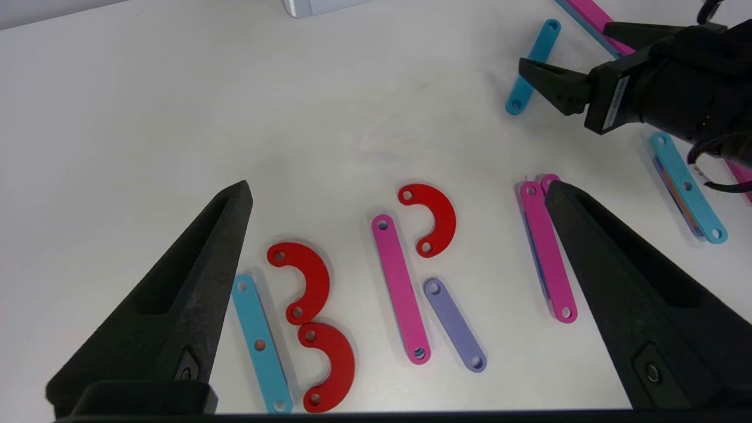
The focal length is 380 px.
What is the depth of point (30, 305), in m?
0.314
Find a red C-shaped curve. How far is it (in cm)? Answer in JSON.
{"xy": [294, 254], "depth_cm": 32.9}
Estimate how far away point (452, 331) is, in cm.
32.7
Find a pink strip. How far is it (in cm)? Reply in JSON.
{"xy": [382, 225], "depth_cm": 34.2}
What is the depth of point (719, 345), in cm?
6.9
